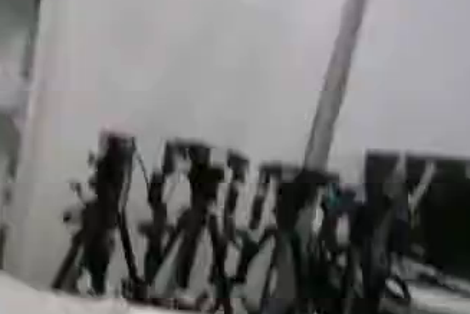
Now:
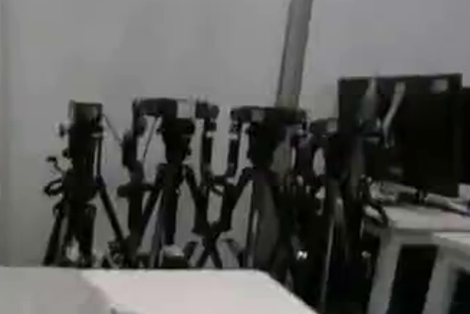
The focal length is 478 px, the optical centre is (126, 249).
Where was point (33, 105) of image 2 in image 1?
[65, 132]
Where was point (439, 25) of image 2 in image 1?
out of view
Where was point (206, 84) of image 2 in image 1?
[237, 137]
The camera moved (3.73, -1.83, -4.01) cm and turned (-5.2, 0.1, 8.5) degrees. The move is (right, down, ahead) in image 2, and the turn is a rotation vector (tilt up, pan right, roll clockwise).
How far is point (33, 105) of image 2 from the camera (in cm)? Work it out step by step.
Match in image 1: (65, 132)
Lens distortion: small
Without the rotation = (65, 132) rotated by (5.2, -0.1, -8.5) degrees = (42, 96)
Disparity in x = 42 - 33 = 9 px, too small to triangulate
Depth by eye ≈ 160.1 cm
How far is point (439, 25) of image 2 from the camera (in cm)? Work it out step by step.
Match in image 1: out of view, so can't triangulate
Depth by eye ≈ 189.1 cm
